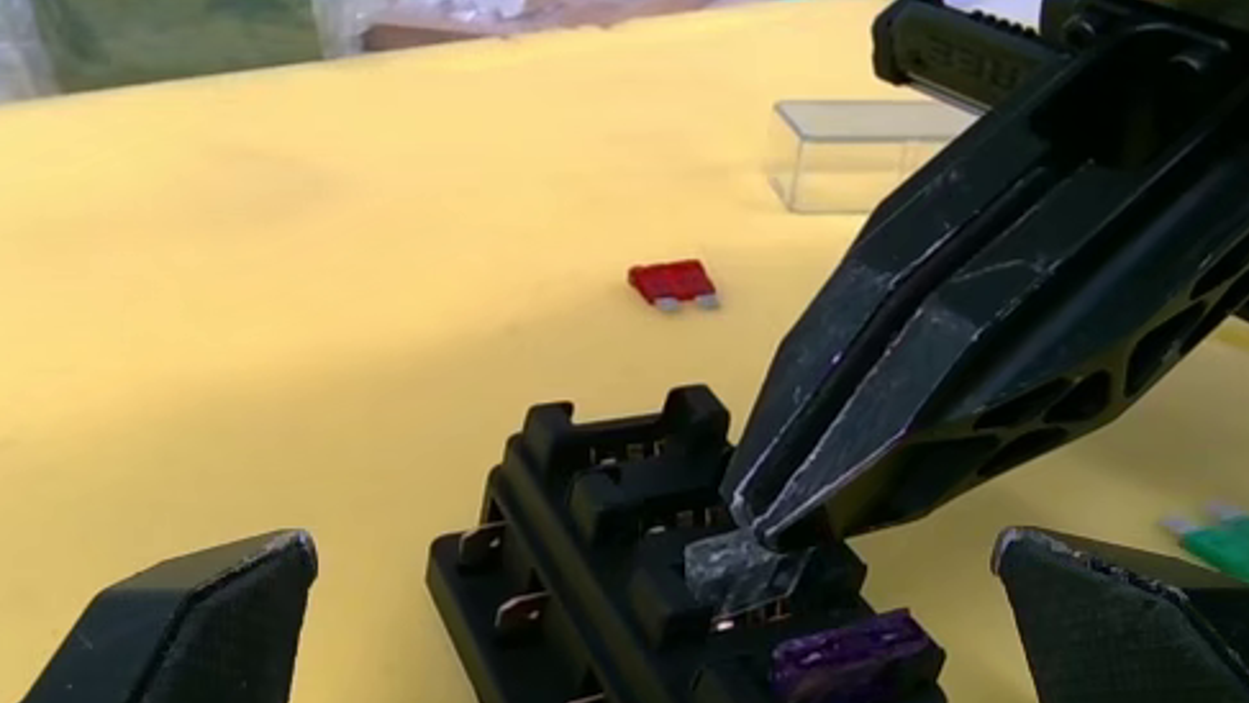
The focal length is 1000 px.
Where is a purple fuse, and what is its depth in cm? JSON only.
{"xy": [829, 676], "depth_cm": 10.6}
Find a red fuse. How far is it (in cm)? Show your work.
Location: (662, 286)
Opposite edges: (638, 290), (709, 282)
Span in the image = sqrt((709 - 638)^2 + (290 - 282)^2) = 71 px
Actual span: about 1.9 cm
Distance = focal length * actual span / span in the image = 1000 * 1.9 / 71 = 26.8 cm
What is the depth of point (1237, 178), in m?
0.109
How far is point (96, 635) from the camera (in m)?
0.072
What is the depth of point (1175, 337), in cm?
11.1
